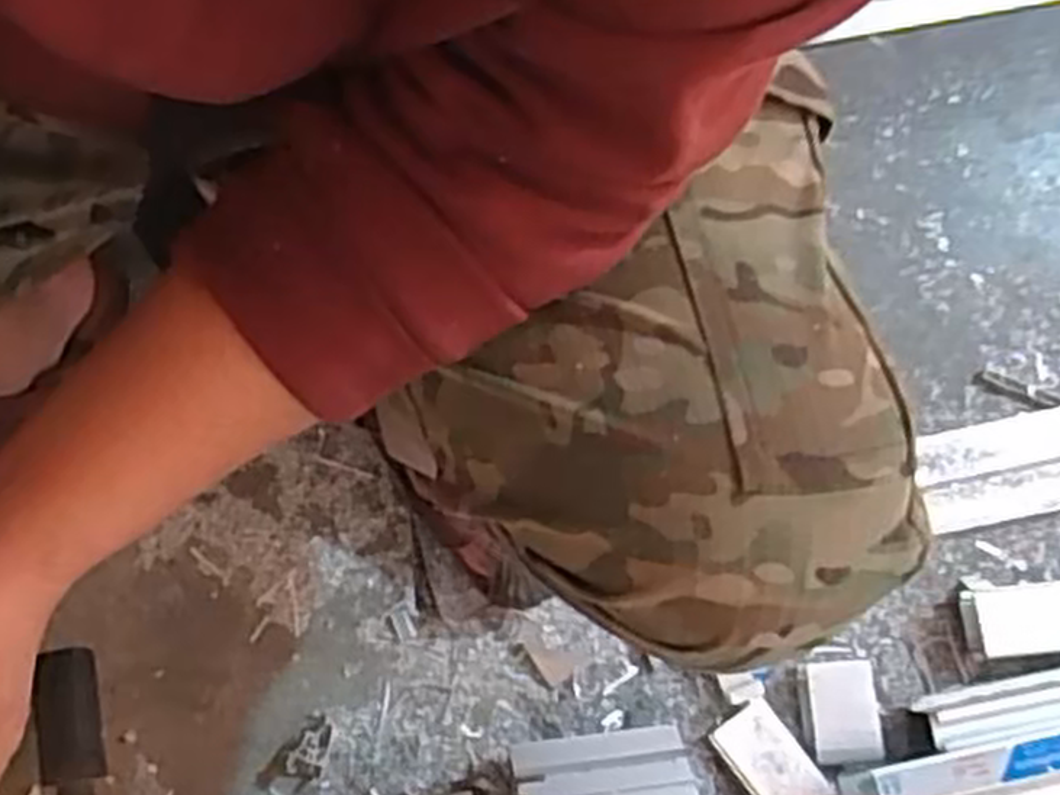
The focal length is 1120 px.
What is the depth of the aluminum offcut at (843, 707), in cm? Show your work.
Opposite edges: (843, 658), (843, 768)
Real size ≈ 7.2 cm
Size in the image = 768 − 658 = 110 px
Distance from the camera = focal length × real size ÷ size in the image = 1120 × 7.2 ÷ 110 = 73.3 cm
